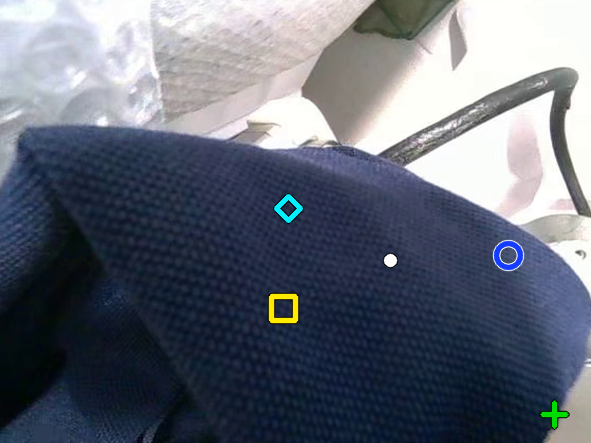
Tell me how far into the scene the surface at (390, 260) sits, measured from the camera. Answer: 2.4 inches
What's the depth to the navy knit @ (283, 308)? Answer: 2.3 inches
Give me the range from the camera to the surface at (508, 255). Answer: 2.8 inches
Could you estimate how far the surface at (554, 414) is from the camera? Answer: 2.3 inches
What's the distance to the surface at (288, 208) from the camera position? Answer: 2.4 inches
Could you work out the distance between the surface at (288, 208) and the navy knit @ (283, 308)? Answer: 0.6 inches
